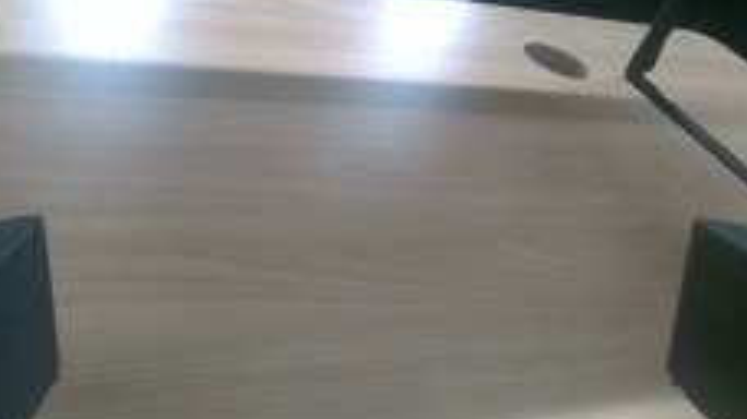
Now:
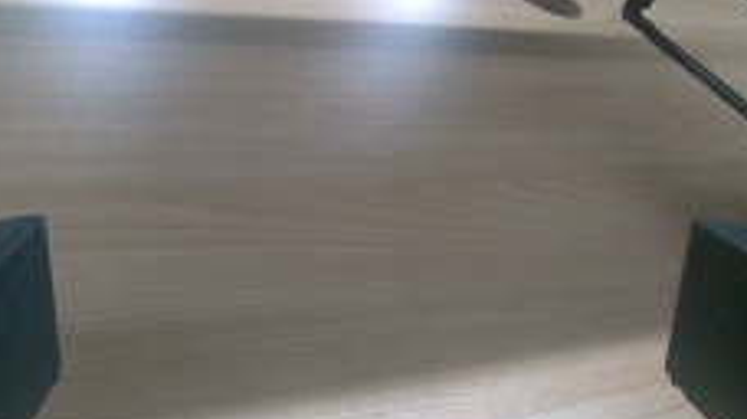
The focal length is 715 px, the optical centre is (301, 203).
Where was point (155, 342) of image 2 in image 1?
[184, 393]
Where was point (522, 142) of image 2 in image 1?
[529, 202]
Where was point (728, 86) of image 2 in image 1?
[727, 150]
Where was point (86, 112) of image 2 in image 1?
[117, 166]
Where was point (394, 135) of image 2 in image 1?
[408, 194]
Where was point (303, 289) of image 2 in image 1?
[322, 344]
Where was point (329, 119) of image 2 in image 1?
[346, 176]
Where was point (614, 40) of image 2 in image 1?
[617, 102]
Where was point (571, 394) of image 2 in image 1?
out of view
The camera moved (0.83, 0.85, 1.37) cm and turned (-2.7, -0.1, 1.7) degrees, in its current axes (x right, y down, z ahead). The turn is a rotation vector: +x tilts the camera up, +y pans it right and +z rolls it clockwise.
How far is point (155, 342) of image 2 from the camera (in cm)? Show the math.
In image 1: (184, 393)
Lens distortion: small
Corrected for the turn = (184, 393) rotated by (2.7, 0.1, -1.7) degrees = (192, 361)
Parallax in x = 192 - 155 = 37 px
Pixels from centre = 192 - 301 = -109 px
Depth = (focal length * move right - pixels from centre * move ahead) / parallax = (715 * 0.83 - (-109) * 1.37) / 37 = (593.45 - (-149.33)) / 37 = 742.78 / 37 = 20.1 cm
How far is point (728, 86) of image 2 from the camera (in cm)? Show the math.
In image 1: (727, 150)
Lens distortion: small
Corrected for the turn = (727, 150) rotated by (2.7, 0.1, -1.7) degrees = (729, 103)
Parallax in y = 103 - 86 = 17 px
Pixels from centre = 103 - 203 = -100 px
Depth = (focal length * move down - pixels from centre * move ahead) / parallax = (715 * 0.85 - (-100) * 1.37) / 17 = (607.75 - (-137)) / 17 = 744.75 / 17 = 43.8 cm
